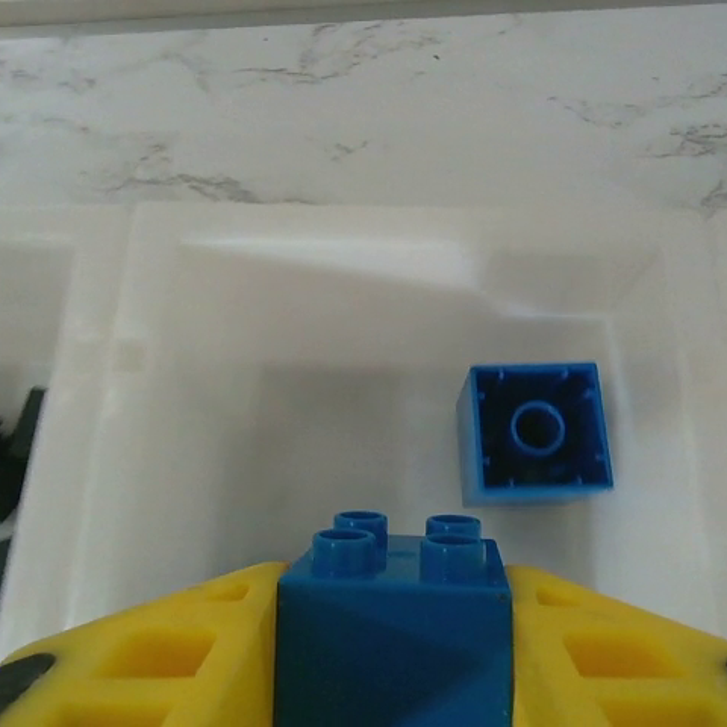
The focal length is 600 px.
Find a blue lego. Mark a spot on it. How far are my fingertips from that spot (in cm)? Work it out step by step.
Where the fingertips would meet: pixel (392, 598), depth ≈ 9.3 cm
Blue lego: pixel (394, 636), depth ≈ 7.8 cm
Forward = object depth - fingertip depth = 7.8 - 9.3 = -1.5 cm
Right of the fingertips ≈ 0.0 cm
Down from the fingertips ≈ -0.1 cm
Straight-line distance = √(forward² + right² + down²) = √((-1.5)² + 0.0² + (-0.1)²) = 1.5 cm
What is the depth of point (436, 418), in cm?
18.6
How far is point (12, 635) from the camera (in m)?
0.100
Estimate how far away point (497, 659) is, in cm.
7.7
